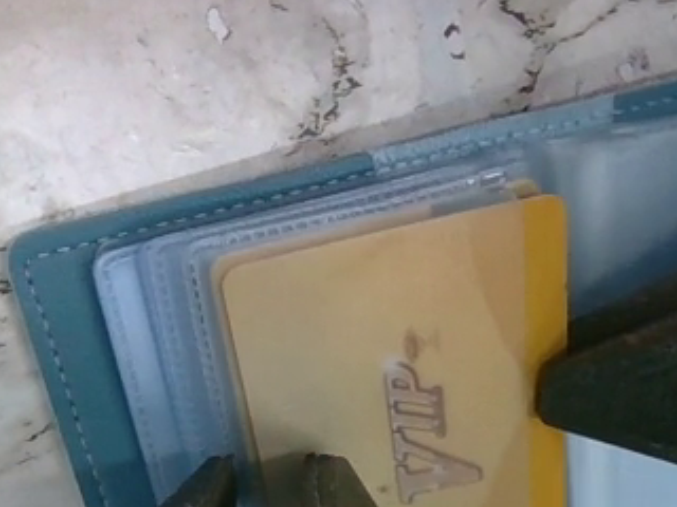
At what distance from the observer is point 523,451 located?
0.529ft

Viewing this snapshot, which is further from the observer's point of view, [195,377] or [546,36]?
[546,36]

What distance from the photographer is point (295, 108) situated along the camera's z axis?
15.0 centimetres

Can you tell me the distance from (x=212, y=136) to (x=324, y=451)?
0.178 feet

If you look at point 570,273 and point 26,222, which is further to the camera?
point 570,273

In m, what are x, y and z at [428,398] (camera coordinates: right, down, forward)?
(0.015, 0.025, 0.154)

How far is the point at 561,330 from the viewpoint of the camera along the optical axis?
0.511 feet

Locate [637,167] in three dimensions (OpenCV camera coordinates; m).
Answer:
(0.050, -0.014, 0.159)

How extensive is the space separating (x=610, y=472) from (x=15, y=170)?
0.390 ft

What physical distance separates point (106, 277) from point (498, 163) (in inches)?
2.69

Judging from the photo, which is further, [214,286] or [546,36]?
[546,36]

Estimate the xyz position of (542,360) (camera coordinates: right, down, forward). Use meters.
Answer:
(0.035, 0.018, 0.156)

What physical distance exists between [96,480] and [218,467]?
2.5 centimetres

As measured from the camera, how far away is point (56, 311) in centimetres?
13.8

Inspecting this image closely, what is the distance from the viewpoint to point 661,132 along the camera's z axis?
160 millimetres

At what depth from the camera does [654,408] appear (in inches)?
5.63

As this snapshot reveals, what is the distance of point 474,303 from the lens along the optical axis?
0.497 feet

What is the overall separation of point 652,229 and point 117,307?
9.2cm

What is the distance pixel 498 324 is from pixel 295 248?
0.037 meters

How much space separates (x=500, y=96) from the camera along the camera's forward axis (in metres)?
0.163

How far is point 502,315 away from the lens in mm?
153
